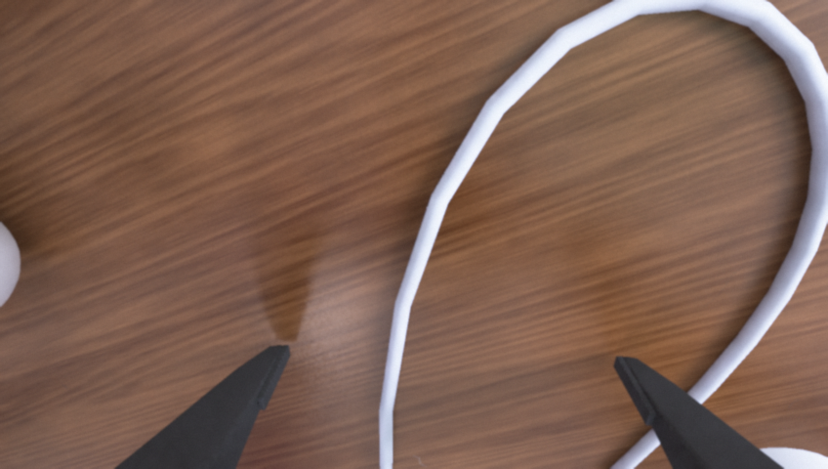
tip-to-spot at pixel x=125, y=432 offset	Left: 13 cm; down: 5 cm; forward: 1 cm
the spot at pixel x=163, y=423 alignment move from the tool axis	Left: 11 cm; down: 4 cm
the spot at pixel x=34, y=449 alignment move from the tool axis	Left: 17 cm; down: 6 cm
